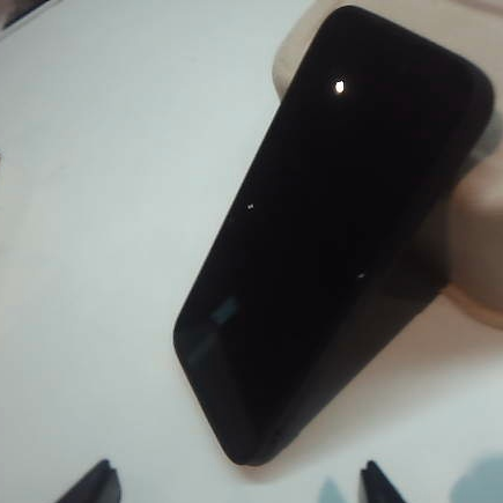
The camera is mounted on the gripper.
Is the glossy black slab phone at (328,231) left or right of the gripper, and by how much (inches)?
right by 0.8in
